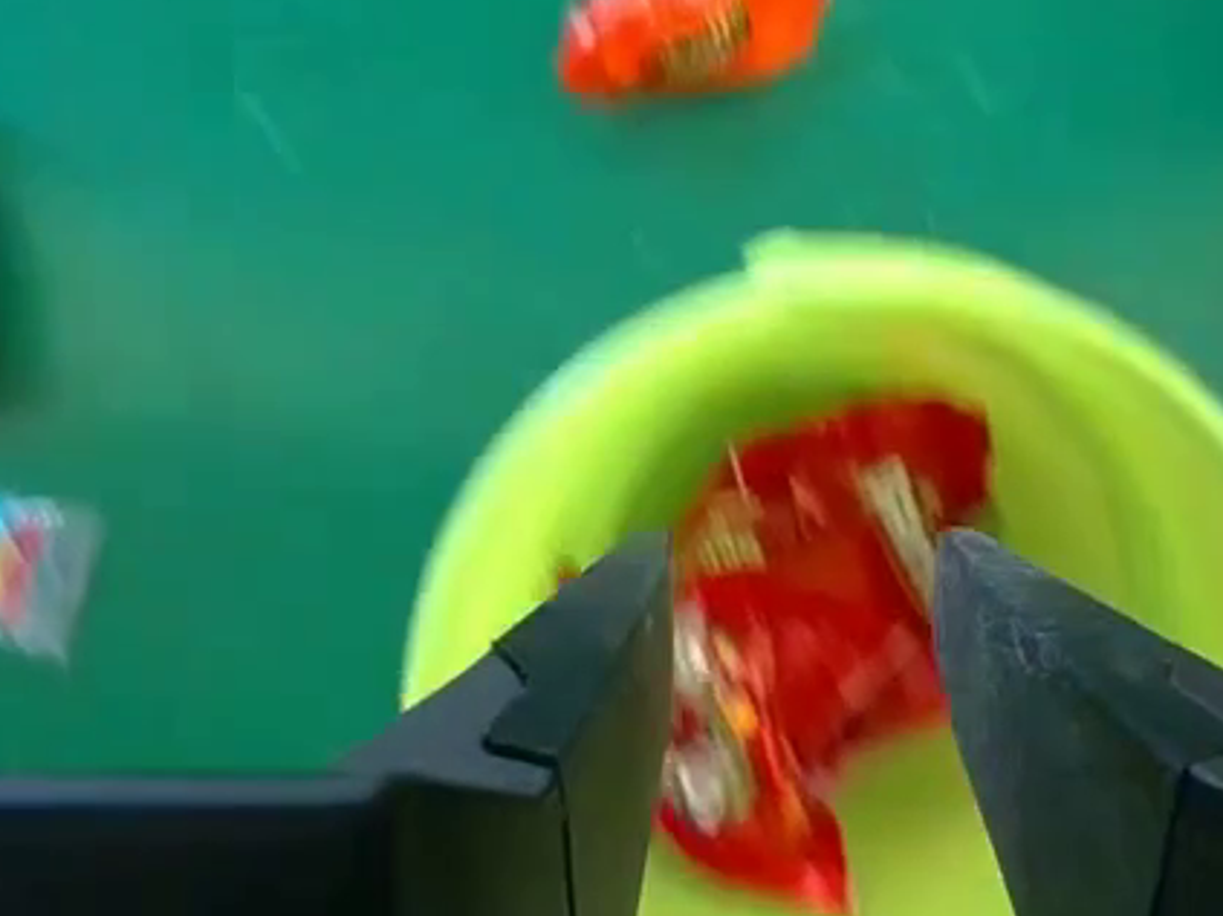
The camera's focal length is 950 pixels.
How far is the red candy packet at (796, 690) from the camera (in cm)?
21.2
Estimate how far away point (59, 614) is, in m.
0.255
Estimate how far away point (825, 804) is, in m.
0.211
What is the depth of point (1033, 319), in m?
0.138
